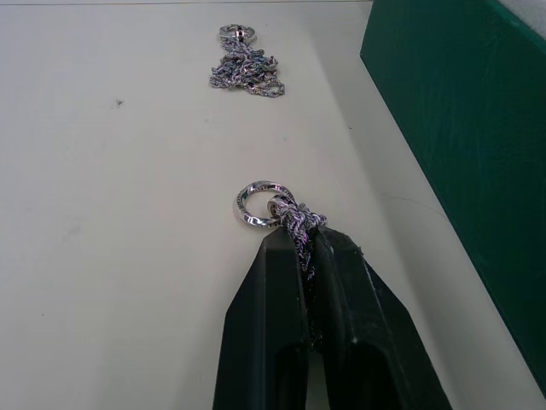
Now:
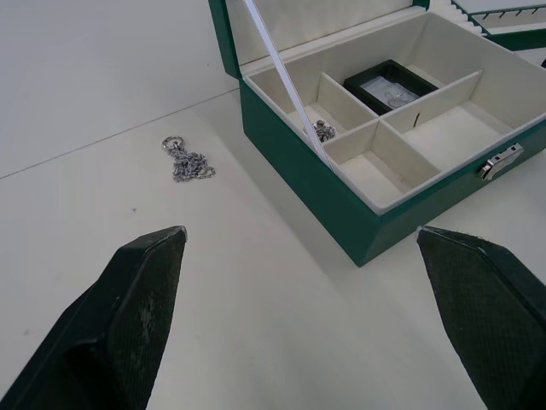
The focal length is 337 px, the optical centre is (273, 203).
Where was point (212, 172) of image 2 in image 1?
[280, 91]
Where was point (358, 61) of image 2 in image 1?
out of view
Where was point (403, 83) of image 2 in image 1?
out of view
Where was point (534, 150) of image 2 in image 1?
out of view
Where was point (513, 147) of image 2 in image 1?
out of view
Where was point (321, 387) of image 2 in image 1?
out of view
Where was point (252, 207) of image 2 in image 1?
[327, 170]
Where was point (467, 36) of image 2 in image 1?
out of view
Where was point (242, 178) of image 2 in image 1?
[329, 117]
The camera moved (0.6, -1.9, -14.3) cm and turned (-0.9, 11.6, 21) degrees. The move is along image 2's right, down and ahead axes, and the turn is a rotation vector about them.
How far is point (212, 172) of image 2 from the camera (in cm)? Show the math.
Same point in image 1: (280, 91)
Lens distortion: small
With the camera's turn undone = (280, 91) rotated by (0.9, -11.6, -21) degrees = (169, 100)
Parallax in y = 100 - 172 = -72 px
Pixels from centre = 100 - 203 = -103 px
Depth = (focal length * move down - pixels from centre * move ahead) / parallax = (337 * (-1.9) - (-103) * (-14.3)) / (-72) = (-640.3 - 1472.9) / (-72) = -2113.2 / (-72) = 29.3 cm
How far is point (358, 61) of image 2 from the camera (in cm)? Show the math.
Same point in image 1: out of view, so can't triangulate
Depth ≈ 33.5 cm
